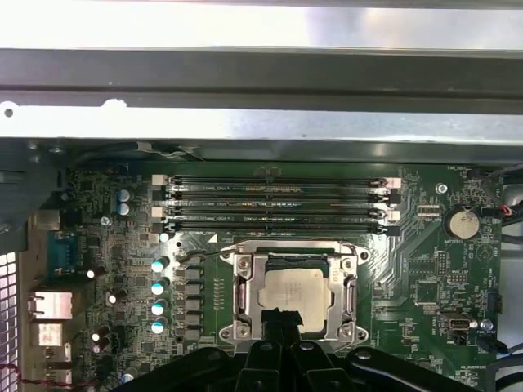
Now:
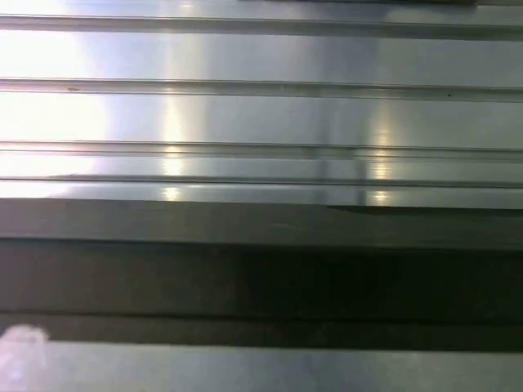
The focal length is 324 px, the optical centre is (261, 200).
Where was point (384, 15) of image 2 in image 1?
out of view
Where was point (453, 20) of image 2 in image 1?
out of view
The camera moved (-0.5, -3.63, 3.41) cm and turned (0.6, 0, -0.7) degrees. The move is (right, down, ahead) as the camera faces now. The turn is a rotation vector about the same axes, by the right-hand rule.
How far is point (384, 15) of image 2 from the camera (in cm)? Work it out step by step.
Same point in image 1: out of view, so can't triangulate
Depth by eye: about 20.7 cm
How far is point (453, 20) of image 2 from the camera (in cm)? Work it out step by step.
Same point in image 1: out of view, so can't triangulate
Depth by eye: about 20.8 cm
